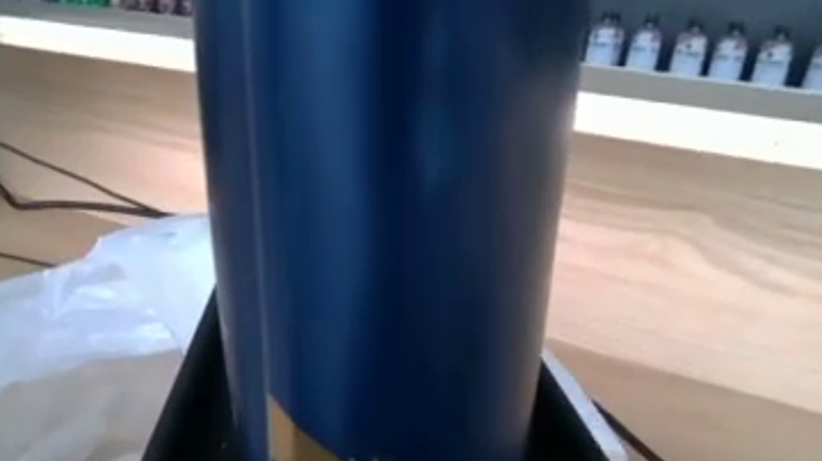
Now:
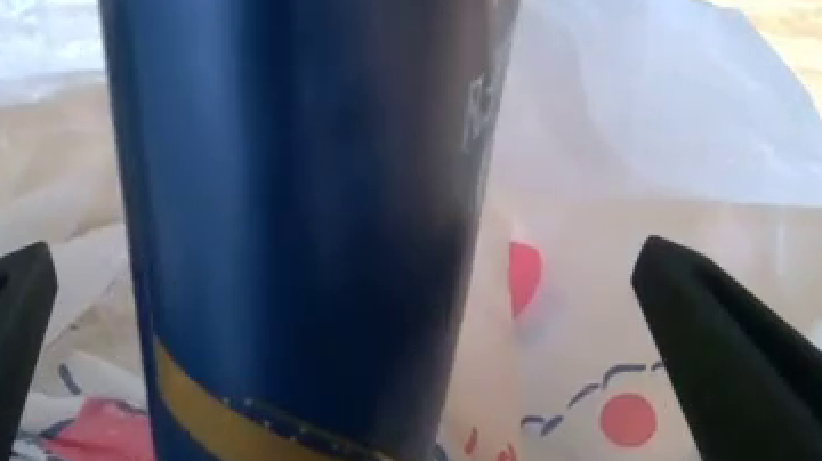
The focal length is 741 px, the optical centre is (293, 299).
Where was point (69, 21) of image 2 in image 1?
[95, 319]
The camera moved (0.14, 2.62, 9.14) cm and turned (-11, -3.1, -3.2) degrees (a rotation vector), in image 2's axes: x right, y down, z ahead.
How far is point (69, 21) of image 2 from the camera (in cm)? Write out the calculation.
In image 1: (95, 319)
Lens distortion: small
With the camera's turn undone = (95, 319) rotated by (11, 3.1, 3.2) degrees = (138, 166)
Shift in y = 166 − 21 = 145 px
Pixels from centre = 166 − 299 = -133 px
Depth = (focal length × move down − pixels from centre × move ahead) / shift = (741 × 2.62 − (-133) × 9.14) / 145 = (1941.42 − (-1215.62)) / 145 = 3157.04 / 145 = 21.8 cm
